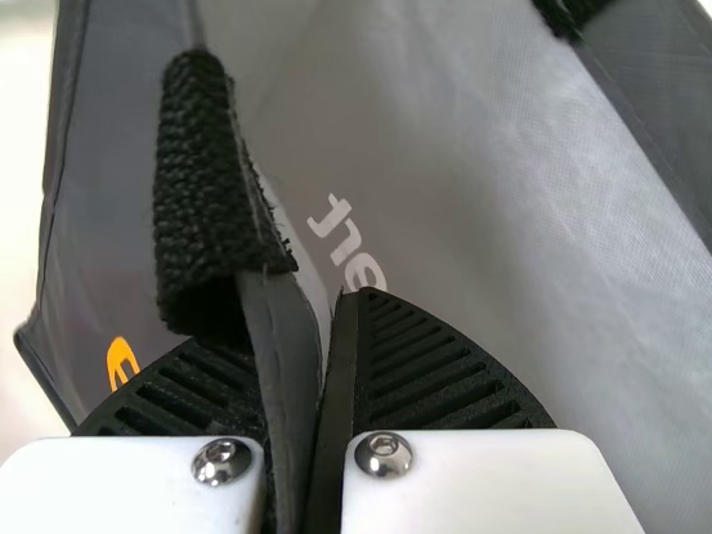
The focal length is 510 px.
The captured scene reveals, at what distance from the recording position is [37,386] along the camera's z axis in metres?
0.40

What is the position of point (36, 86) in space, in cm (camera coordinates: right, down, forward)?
(-29.7, -16.8, 47.3)

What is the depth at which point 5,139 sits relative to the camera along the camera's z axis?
0.45 metres

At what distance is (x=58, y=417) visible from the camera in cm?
40.1

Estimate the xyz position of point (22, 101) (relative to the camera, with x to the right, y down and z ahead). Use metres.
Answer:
(-0.305, -0.152, 0.466)

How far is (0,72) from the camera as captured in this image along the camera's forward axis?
468mm

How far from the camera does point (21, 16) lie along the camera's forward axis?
48.8 cm

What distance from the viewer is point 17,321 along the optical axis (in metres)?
0.41

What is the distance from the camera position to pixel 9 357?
0.40m

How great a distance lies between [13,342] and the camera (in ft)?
1.33

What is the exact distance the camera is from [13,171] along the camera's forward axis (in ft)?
1.46
